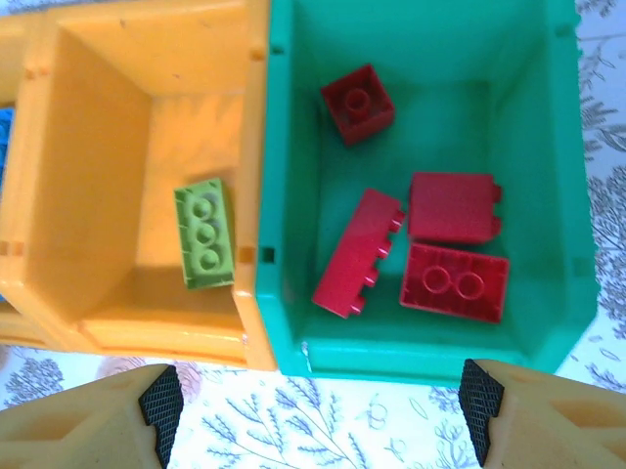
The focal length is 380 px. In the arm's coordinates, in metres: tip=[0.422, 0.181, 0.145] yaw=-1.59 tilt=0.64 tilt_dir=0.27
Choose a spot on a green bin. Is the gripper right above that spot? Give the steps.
Green bin: at (533, 147)
Spot straight below the gripper: (356, 343)
Gap right in the image ≈ 0.077 m
Gap up in the image ≈ 0.081 m
Image right, in the arm's axes = (cos(yaw), sin(yaw)) = (cos(-1.59), sin(-1.59)) = (-0.019, -1.000)
Image up, in the arm's axes = (-sin(yaw), cos(yaw)) = (1.000, -0.019)
Move = gap right × image right + gap up × image up = 0.077 × (-0.019, -1.000) + 0.081 × (1.000, -0.019) = (0.080, -0.079) m
Goal = tip + move = (0.422, 0.181) + (0.080, -0.079) = (0.502, 0.102) m
Distance to move = √(0.080² + (-0.079)²) = 0.112 m
Lined up (within 0.02 m)? 0.112 ≥ 0.02, so no
